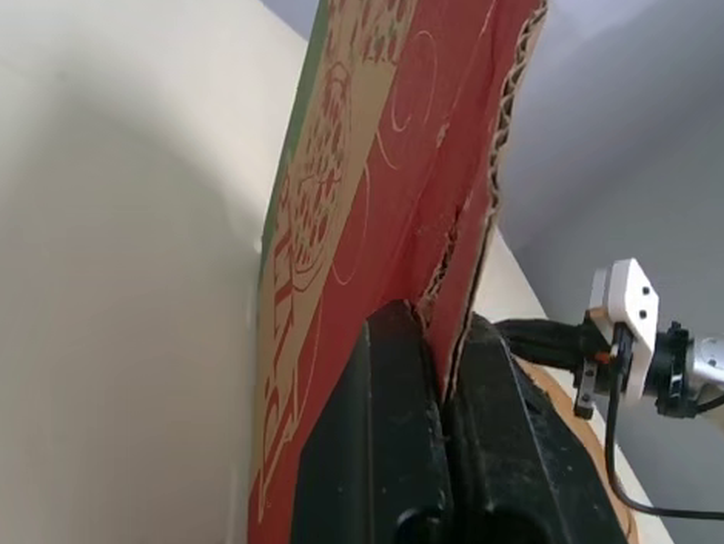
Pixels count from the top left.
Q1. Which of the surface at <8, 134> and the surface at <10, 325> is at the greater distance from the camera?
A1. It would be the surface at <8, 134>.

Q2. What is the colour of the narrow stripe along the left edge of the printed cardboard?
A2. It is green.

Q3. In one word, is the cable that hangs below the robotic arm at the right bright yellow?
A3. Black

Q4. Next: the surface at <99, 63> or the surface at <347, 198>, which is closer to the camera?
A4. That's the surface at <347, 198>.

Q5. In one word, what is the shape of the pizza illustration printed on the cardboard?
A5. Round

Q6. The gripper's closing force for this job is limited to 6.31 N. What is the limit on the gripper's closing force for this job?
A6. The closing force is limited to 6.31 N.

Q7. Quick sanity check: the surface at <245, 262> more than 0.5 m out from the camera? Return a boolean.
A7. False

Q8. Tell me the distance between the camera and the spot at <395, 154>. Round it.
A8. Looks like 0.12 m.

